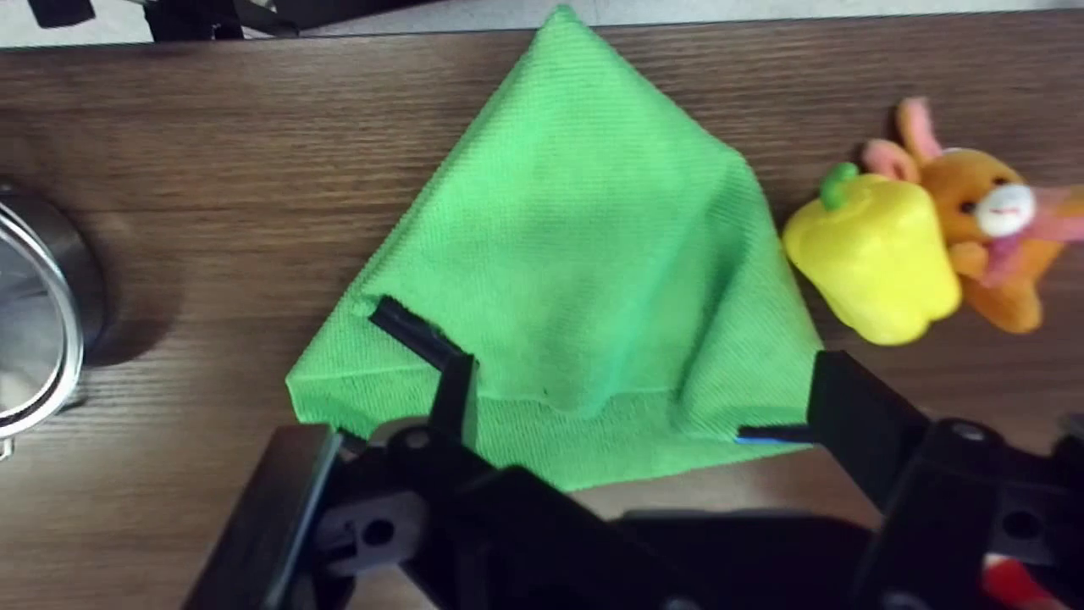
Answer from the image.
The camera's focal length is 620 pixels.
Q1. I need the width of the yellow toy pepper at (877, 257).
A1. 6.6 centimetres

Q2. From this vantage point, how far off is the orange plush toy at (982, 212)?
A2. 21.9 centimetres

